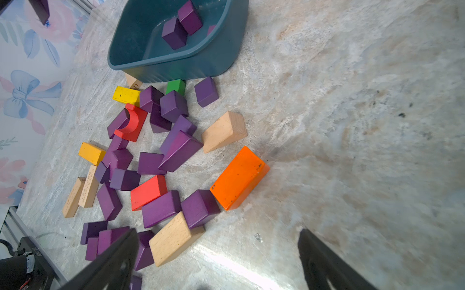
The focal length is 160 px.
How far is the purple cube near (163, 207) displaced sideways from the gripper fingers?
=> Left: 0.088 metres
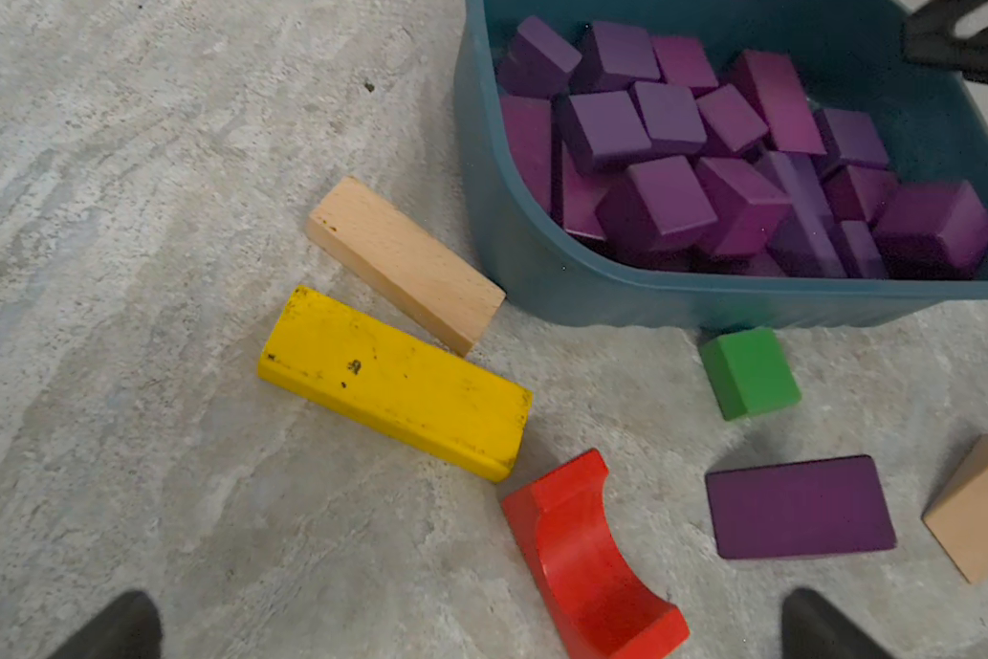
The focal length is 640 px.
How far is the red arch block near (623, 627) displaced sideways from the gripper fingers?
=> Right: 0.044 metres
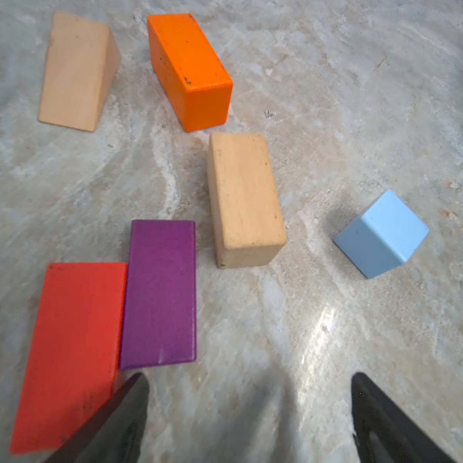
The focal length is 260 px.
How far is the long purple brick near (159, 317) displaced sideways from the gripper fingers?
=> Left: 0.037 metres
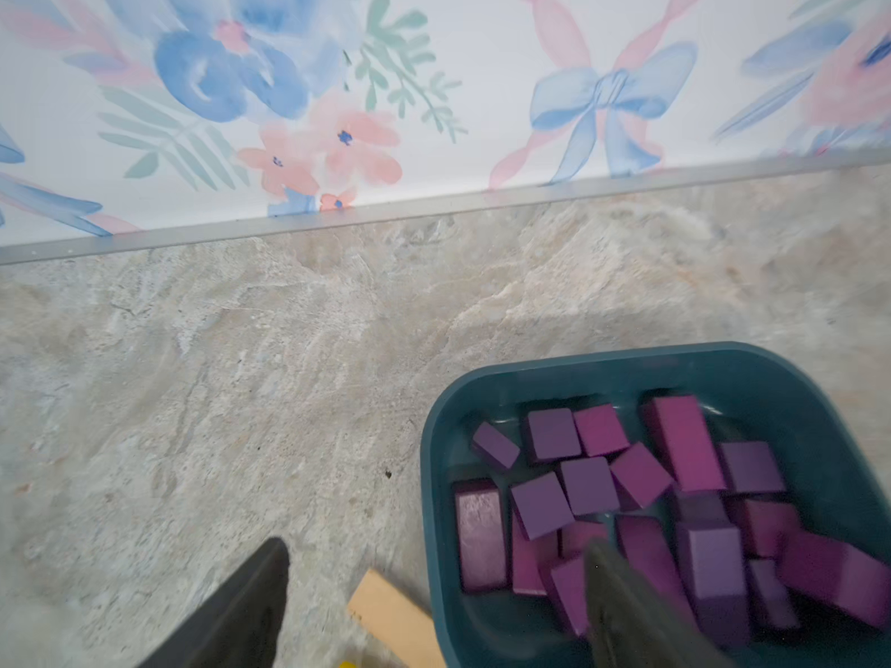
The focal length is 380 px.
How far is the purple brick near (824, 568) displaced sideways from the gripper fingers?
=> Right: 0.199 metres
